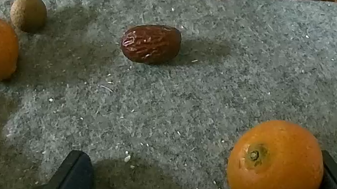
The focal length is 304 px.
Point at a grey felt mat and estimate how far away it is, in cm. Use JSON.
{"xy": [191, 81], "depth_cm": 14.1}
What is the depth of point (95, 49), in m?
0.153
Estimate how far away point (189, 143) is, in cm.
12.2
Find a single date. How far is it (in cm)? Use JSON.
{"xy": [151, 44], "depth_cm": 13.7}
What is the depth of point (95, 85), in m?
0.140
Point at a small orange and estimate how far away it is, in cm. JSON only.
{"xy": [274, 168], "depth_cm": 8.7}
